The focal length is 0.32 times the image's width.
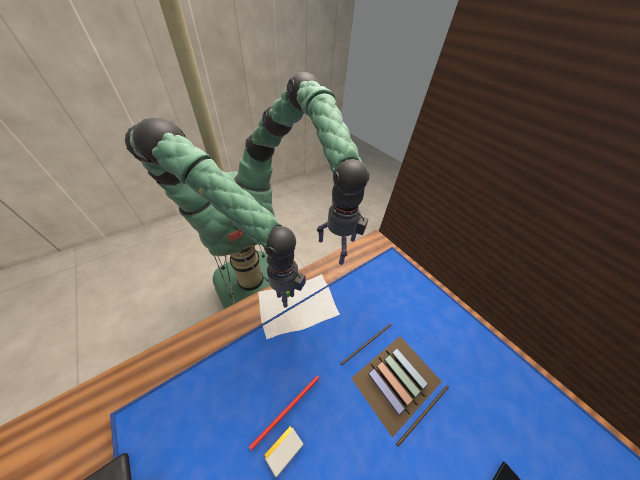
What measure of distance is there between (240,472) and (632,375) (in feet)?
5.866

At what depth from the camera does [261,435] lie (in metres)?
0.605

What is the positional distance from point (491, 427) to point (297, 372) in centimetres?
57.9

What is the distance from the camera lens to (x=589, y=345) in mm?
1195

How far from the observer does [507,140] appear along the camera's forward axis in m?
1.142

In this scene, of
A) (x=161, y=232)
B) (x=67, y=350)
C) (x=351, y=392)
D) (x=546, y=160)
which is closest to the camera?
(x=351, y=392)

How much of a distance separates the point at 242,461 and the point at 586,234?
62.85 inches

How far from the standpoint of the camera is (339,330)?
0.821m

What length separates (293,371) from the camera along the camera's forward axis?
72.3cm

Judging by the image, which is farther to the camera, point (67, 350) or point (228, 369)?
point (67, 350)

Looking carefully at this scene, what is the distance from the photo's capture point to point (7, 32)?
1.163m

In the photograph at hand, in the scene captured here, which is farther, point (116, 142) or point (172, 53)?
point (116, 142)

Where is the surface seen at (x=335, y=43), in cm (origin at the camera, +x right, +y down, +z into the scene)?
(14.5, -183.9, 214.0)

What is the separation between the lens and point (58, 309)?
1.562 m

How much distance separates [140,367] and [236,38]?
7.020 ft

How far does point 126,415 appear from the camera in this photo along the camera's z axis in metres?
0.625

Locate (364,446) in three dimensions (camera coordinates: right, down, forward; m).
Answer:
(0.119, 0.552, 0.611)

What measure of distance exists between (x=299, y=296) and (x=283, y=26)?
214.3 centimetres

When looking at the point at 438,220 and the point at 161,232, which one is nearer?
the point at 438,220

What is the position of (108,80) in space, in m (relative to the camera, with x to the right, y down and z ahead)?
(-1.352, -1.020, 1.462)

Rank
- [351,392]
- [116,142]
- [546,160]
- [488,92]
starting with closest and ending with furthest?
[351,392] → [546,160] → [488,92] → [116,142]

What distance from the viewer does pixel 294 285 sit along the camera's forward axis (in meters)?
0.607

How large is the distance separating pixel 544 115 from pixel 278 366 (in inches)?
58.80
